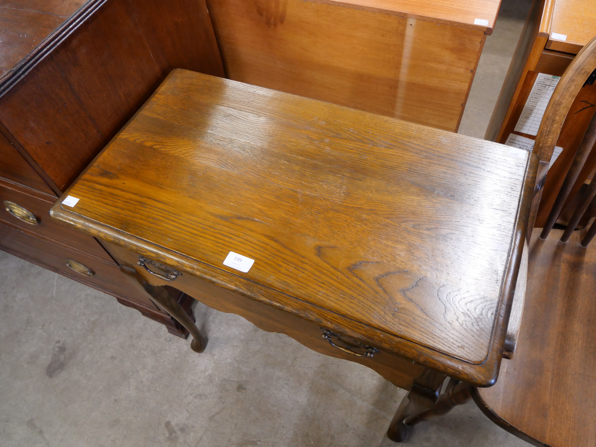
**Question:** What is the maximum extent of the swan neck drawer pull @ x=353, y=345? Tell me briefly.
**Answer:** Best guess, 3.5 inches.

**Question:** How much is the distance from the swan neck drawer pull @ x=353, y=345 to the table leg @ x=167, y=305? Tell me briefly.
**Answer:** Best guess: 19.7 inches.

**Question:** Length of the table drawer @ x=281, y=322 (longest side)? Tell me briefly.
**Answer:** I'd guess 23.5 inches.

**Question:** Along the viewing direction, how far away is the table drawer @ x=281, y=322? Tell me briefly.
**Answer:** Around 38.5 inches.

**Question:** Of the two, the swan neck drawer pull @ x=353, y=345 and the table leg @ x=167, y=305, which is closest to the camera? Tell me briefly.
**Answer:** I'd say the swan neck drawer pull.

